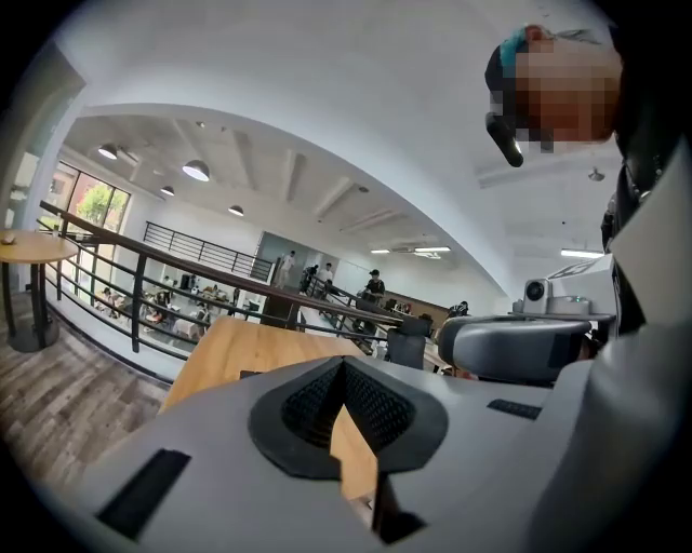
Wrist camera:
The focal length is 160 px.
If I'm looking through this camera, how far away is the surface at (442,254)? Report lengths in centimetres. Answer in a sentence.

From the lens, the surface at (442,254) is about 449.0 centimetres away.

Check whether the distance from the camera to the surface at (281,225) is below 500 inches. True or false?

True

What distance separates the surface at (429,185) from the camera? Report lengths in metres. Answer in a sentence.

The estimated depth of the surface at (429,185) from the camera is 1.612 metres.

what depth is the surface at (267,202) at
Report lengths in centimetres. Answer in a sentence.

From the lens, the surface at (267,202) is about 576.0 centimetres away.

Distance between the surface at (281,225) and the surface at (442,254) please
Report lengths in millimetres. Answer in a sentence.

The surface at (281,225) and the surface at (442,254) are 5839 millimetres apart.

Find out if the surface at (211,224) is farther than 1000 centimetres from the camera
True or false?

False

